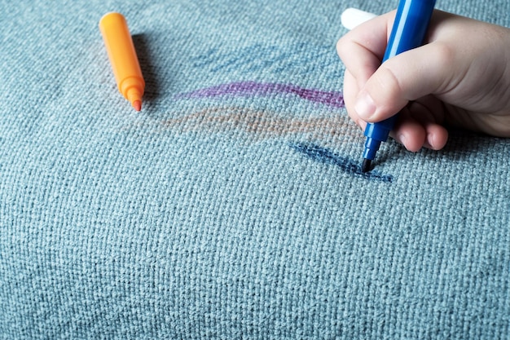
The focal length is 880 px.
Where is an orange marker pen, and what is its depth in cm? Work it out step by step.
Pixel: (123, 58)
Opposite edges: (109, 13), (139, 110)
Apparent span = √((139 - 109)² + (110 - 13)²) = 102 px
Real span ≈ 5.0 cm
Distance = focal length · real span / apparent span = 880 · 5.0 / 102 = 43.1 cm
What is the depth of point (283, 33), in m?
0.455
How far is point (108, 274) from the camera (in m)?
0.377
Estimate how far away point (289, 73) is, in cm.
43.2
